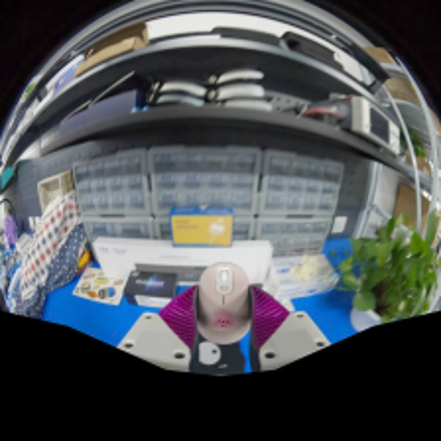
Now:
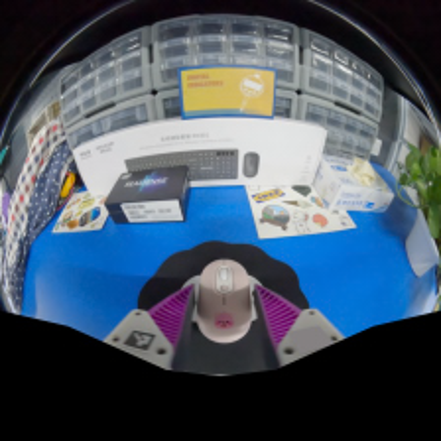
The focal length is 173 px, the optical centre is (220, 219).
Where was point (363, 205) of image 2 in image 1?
[305, 293]
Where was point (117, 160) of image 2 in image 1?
[128, 261]
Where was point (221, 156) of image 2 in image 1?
[197, 270]
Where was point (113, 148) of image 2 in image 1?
[126, 253]
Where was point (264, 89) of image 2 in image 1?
[225, 229]
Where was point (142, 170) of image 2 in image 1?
[147, 271]
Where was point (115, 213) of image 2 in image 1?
[129, 298]
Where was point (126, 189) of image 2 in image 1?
[137, 285]
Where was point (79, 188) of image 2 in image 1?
[92, 263]
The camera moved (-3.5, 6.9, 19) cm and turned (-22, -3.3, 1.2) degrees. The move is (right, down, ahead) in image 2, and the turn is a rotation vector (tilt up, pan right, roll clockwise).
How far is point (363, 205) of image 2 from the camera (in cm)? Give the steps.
Same point in image 1: (305, 293)
Lens distortion: too large to triangulate
Depth by eye ≈ 28.1 cm
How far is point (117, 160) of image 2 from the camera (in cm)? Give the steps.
Same point in image 1: (128, 261)
Lens distortion: too large to triangulate
Depth by eye ≈ 28.7 cm
